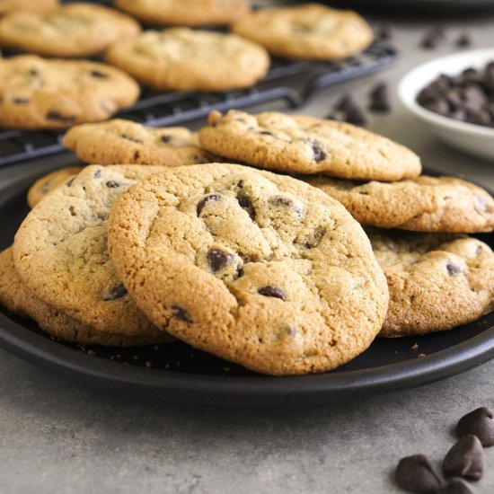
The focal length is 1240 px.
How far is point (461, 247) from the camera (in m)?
0.37
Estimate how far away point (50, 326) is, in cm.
33.6
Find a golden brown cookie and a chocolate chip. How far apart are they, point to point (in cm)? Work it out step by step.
Golden brown cookie: pixel (249, 266), depth ≈ 32.6 cm
Chocolate chip: pixel (465, 459), depth ≈ 30.8 cm
Offset in the image plane ≈ 7.2 cm
Depth offset = 32.6 - 30.8 = 1.8 cm
Distance = √(offset in the image plane² + depth offset²) = √(7.2² + 1.8²) = 7.4 cm
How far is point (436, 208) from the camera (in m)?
0.37
